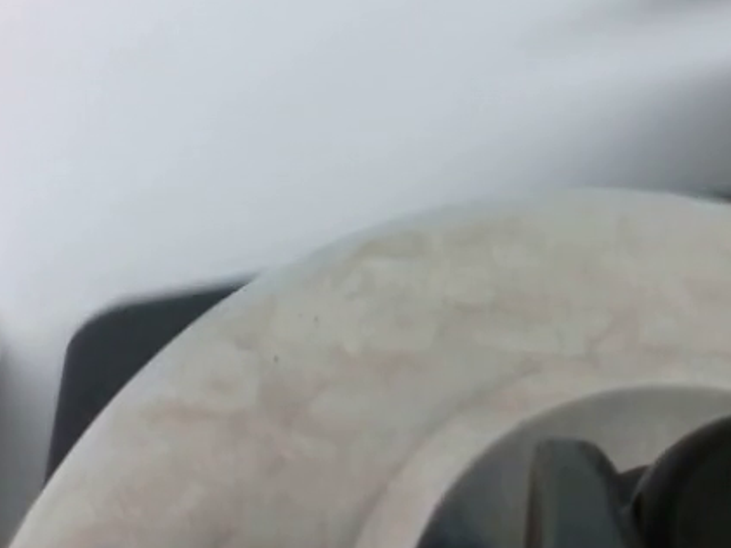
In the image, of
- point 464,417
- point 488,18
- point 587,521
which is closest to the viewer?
point 587,521

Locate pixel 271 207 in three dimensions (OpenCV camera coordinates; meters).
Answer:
(-0.048, -0.034, 0.531)

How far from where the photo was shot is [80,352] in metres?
0.565

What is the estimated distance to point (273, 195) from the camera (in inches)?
20.70

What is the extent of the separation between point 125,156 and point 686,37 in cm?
26.9

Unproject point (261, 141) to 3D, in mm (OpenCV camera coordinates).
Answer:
(-50, -64, 504)

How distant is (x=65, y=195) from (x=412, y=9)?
196 millimetres

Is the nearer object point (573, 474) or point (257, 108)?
point (573, 474)

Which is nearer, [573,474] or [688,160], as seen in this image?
[573,474]

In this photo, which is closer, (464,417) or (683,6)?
(464,417)

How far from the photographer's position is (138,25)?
1.505 feet

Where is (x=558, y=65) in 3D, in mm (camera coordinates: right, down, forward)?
(89, -97, 487)

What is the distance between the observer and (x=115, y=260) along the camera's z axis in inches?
21.77

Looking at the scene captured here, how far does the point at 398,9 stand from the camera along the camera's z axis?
18.18 inches

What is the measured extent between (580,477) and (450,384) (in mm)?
97

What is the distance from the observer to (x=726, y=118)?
1.688ft

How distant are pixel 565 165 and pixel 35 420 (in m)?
0.349

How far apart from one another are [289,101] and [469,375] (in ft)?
1.029

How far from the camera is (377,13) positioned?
0.462 meters

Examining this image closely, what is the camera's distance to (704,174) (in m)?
0.540

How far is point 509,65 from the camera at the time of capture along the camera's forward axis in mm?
486

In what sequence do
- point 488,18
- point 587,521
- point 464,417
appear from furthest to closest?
point 488,18
point 464,417
point 587,521

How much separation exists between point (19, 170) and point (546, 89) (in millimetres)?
256
